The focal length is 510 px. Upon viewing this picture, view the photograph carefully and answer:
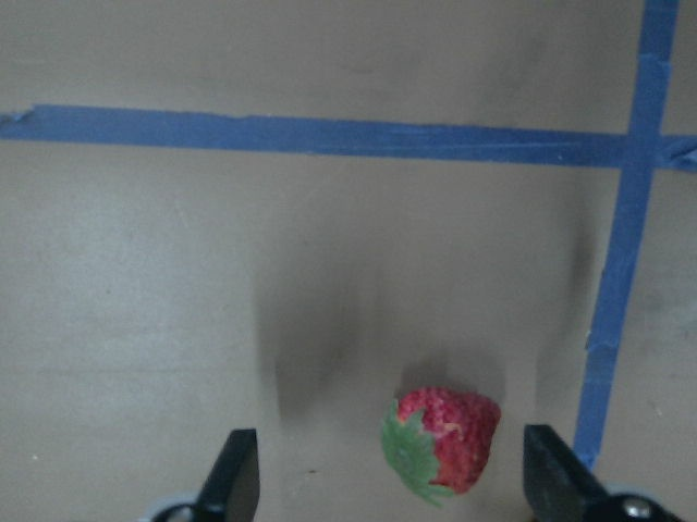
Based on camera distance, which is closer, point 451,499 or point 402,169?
point 402,169

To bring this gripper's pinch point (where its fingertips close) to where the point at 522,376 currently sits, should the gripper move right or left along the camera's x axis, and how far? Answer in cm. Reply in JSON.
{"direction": "right", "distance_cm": 4.4}

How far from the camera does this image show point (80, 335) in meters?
0.15

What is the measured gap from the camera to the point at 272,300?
0.16 meters

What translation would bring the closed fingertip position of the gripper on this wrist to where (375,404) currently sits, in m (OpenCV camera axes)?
(-0.004, -0.011, 0.005)

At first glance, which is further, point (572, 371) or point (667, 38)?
point (572, 371)

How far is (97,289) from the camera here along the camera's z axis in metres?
0.15

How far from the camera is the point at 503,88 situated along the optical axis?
14.5cm

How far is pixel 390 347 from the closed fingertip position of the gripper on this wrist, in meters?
0.03

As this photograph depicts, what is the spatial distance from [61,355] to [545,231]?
15.4 centimetres

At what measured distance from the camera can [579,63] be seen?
5.69 inches

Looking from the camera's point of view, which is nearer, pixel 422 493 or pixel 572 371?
pixel 422 493

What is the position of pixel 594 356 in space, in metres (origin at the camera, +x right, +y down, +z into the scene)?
(0.080, 0.031, 0.165)

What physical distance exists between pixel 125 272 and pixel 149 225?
0.054 feet

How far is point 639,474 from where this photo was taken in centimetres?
17.6

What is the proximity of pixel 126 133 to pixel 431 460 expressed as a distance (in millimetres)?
126

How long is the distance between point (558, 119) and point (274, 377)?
0.12 metres

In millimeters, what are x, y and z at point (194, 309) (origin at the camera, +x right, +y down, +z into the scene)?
(-48, 14, 155)

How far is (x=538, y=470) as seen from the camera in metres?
0.14

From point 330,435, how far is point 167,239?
82 mm

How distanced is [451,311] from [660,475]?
9.9cm

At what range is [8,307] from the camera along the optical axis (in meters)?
0.15

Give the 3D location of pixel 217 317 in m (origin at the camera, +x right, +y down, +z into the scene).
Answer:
(-0.041, 0.017, 0.156)

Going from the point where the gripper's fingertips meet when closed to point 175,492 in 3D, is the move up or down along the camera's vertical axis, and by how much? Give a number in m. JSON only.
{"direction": "down", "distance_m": 0.019}

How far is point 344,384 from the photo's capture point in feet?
0.54
